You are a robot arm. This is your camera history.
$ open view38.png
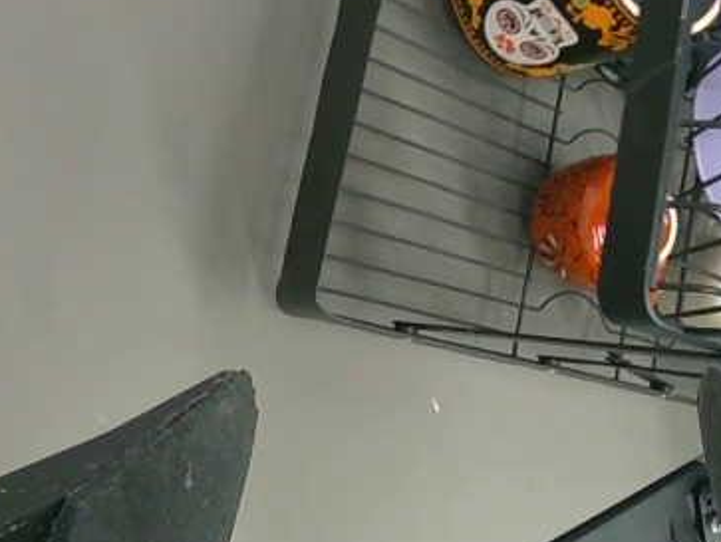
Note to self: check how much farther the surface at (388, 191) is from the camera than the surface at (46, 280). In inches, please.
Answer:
3
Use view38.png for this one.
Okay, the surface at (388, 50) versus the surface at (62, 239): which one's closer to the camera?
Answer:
surface at (62, 239)
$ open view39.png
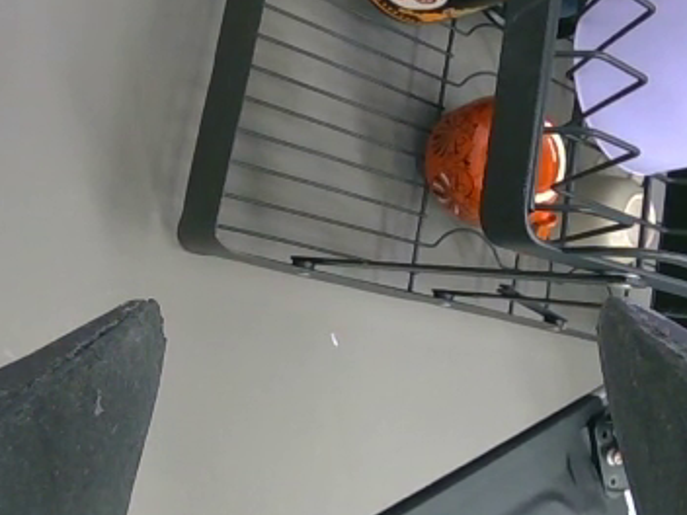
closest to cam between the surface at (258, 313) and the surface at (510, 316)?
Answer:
surface at (258, 313)
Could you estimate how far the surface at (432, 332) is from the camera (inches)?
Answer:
20
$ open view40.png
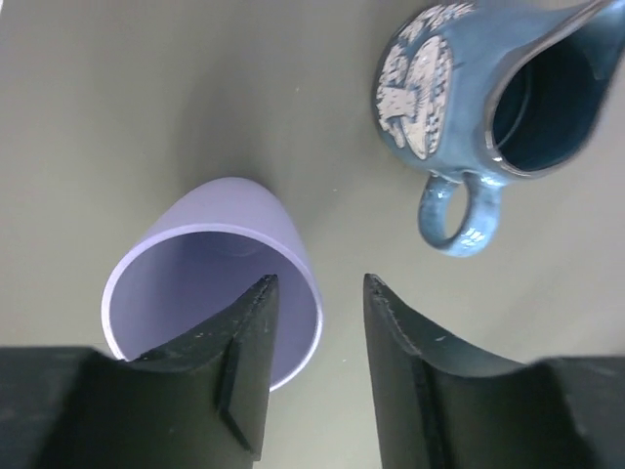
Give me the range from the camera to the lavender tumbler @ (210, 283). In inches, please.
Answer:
8
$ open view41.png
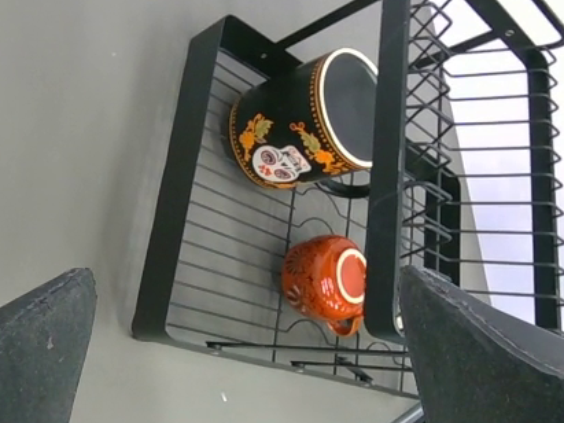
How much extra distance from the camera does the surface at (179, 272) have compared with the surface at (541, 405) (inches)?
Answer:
14
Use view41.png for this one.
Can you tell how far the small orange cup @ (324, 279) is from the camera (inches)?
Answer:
19
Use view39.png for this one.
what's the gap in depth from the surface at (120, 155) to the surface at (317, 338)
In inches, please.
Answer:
3
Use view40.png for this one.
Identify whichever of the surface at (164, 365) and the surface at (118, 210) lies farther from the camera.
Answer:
surface at (118, 210)
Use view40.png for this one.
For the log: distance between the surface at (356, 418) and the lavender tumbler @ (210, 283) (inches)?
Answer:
7
